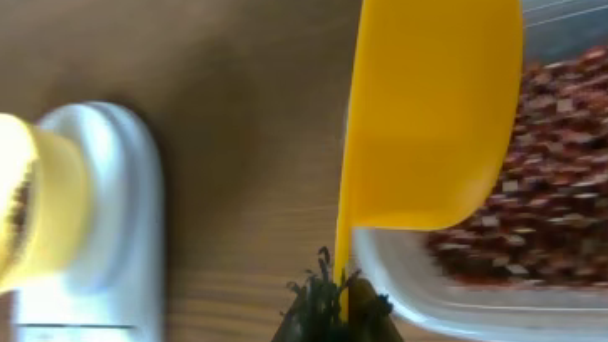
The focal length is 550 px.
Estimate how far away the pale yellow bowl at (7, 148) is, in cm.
36.1
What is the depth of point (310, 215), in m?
0.32
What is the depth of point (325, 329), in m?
0.07
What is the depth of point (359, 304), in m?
0.08
